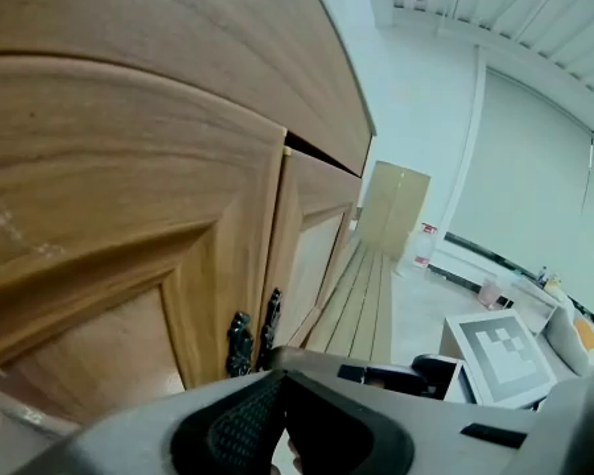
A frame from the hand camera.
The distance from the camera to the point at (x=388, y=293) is 4.0 ft.
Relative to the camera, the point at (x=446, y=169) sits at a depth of 6.0 ft.
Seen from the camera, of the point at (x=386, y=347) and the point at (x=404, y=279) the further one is the point at (x=404, y=279).
